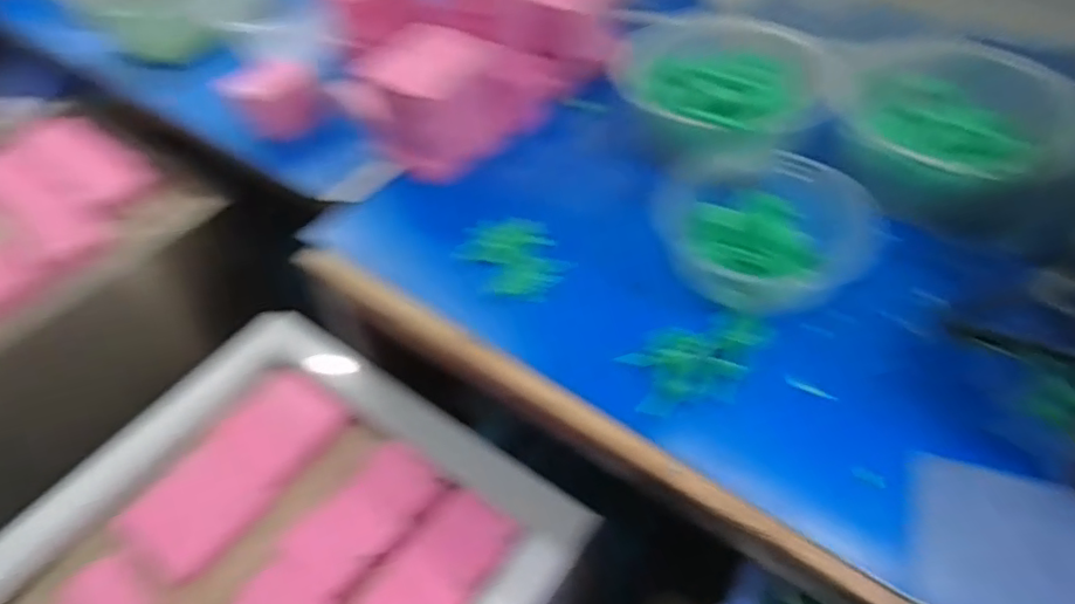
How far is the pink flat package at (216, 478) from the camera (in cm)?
62.4
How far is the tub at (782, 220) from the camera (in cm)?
47.8
